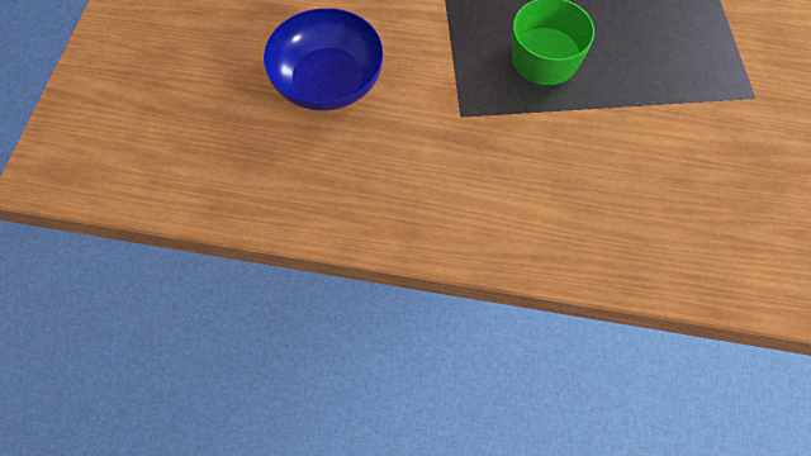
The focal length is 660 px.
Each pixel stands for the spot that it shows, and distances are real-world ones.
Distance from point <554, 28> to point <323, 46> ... 21.5 cm
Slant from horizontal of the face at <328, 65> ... 0 degrees
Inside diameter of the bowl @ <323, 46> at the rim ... 10.1 cm
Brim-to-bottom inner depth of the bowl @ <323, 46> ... 3.0 cm
